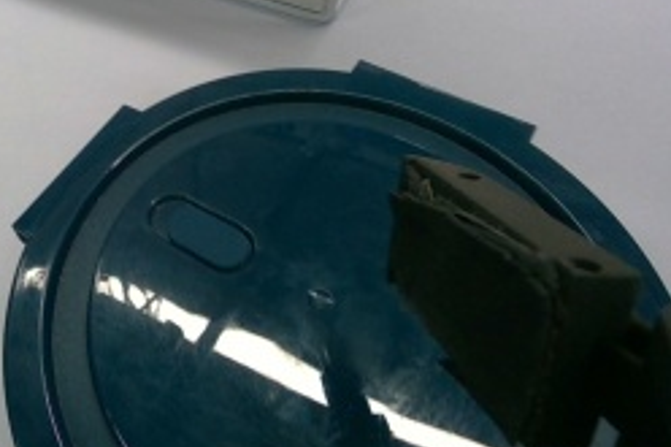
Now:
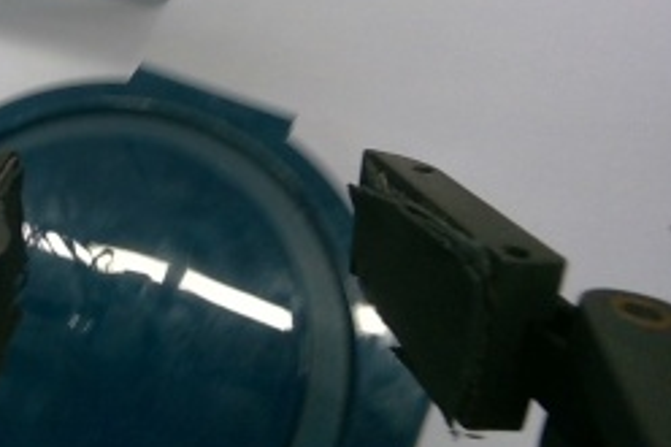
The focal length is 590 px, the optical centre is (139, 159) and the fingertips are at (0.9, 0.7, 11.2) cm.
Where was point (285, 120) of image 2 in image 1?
[526, 127]
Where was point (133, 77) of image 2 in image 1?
[356, 69]
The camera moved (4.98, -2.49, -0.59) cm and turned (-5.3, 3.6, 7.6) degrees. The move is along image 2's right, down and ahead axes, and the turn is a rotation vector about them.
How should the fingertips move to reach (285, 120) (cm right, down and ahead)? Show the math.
Same point in image 1: (526, 127)
Lens distortion: small
Corrected for the turn = (526, 127) rotated by (5.3, -3.6, -7.6) degrees = (469, 27)
Disparity in x = 469 − 285 = 184 px
Pixels from centre = 469 − 139 = 330 px
Depth = (focal length × move right − pixels from centre × move ahead) / disparity = (590 × 4.98 − 330 × (-0.59)) / 184 = (2938.2 − (-194.7)) / 184 = 3132.9 / 184 = 17.0 cm
Right of the camera = (x − centre x) × depth / focal length = (285 − 139) × 17.0 / 590 = 4.2 cm
Down from the camera = (y − centre y) × depth / focal length = (120 − 159) × 17.0 / 590 = -1.1 cm
From the fingertips = (right, down, depth) − fingertips = (4.2, -1.1, 17.0) − (0.9, 0.7, 11.2) = (3.3, -1.8, 5.8) cm
Would the fingertips close on that exact spot? no
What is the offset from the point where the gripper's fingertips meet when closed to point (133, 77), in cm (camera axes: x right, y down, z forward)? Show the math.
Same point in image 1: (356, 69)
Lens distortion: small
Corrected for the turn = (356, 69) rotated by (5.3, -3.6, -7.6) degrees = (302, -11)
Disparity in x = 302 − 133 = 169 px
Pixels from centre = 302 − 139 = 163 px
Depth = (focal length × move right − pixels from centre × move ahead) / disparity = (590 × 4.98 − 163 × (-0.59)) / 169 = (2938.2 − (-96.17)) / 169 = 3034.37 / 169 = 18.0 cm
Right of the camera = (x − centre x) × depth / focal length = (133 − 139) × 18.0 / 590 = -0.2 cm
Down from the camera = (y − centre y) × depth / focal length = (77 − 159) × 18.0 / 590 = -2.5 cm
From the fingertips = (right, down, depth) − fingertips = (-0.2, -2.5, 18.0) − (0.9, 0.7, 11.2) = (-1.1, -3.2, 6.8) cm
Would the fingertips close on that exact spot? no
